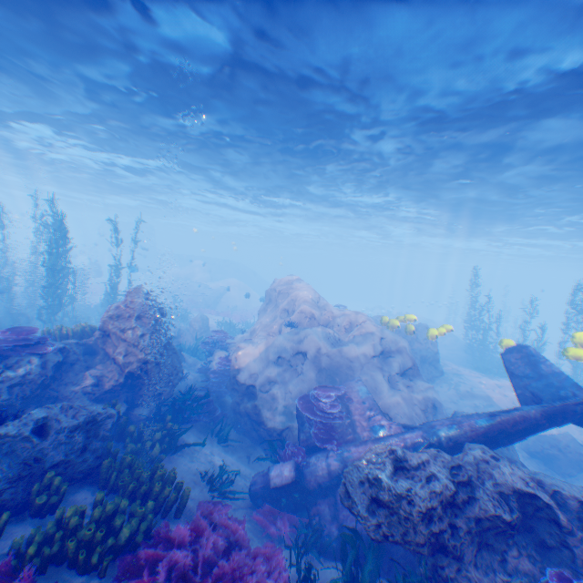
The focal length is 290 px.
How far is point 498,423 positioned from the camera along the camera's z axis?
292 inches

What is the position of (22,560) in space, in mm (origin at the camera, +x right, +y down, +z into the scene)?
(-3968, 3968, 4297)

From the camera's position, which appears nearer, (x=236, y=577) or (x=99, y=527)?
(x=236, y=577)

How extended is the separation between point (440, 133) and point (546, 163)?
20.6 feet

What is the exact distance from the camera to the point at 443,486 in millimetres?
5340

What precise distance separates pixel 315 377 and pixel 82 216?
75951 millimetres

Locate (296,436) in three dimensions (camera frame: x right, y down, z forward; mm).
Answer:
(167, 4833, 9695)

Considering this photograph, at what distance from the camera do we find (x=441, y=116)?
1151 cm

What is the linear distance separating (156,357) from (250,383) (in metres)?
3.72

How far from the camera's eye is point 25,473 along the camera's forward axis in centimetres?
546

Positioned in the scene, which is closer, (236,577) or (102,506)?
(236,577)

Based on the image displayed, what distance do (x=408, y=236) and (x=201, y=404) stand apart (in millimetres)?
37538

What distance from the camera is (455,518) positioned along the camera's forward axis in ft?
17.4

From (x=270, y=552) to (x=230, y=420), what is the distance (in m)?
6.56

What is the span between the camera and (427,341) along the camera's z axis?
18062mm

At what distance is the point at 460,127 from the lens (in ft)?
39.7

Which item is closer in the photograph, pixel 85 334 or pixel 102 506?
pixel 102 506

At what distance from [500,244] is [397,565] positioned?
4252 cm

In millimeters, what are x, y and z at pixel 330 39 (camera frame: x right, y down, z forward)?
(1120, -7284, 8430)

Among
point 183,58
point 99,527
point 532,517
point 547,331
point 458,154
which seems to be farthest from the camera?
point 547,331

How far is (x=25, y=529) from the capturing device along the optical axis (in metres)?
4.99

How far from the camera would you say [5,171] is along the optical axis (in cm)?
3047

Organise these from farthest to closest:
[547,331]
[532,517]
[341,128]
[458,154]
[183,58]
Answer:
1. [547,331]
2. [458,154]
3. [341,128]
4. [183,58]
5. [532,517]
